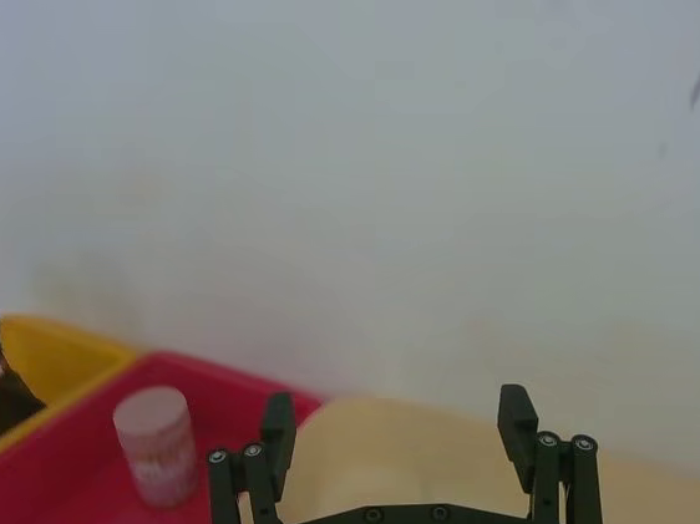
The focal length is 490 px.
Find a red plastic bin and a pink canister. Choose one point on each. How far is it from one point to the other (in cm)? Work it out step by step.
Red plastic bin: pixel (57, 498), depth ~ 36.6 cm
Pink canister: pixel (152, 420), depth ~ 34.4 cm
Offset in the image plane ~ 10.5 cm
Depth offset = 36.6 - 34.4 = 2.2 cm
Straight-line distance = sqrt(offset in the image plane**2 + depth offset**2) = sqrt(10.5**2 + 2.2**2) = 10.7 cm
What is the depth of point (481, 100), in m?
0.273
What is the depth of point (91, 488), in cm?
38.2
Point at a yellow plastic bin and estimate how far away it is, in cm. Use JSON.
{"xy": [64, 361], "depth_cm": 46.5}
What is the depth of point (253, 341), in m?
0.416
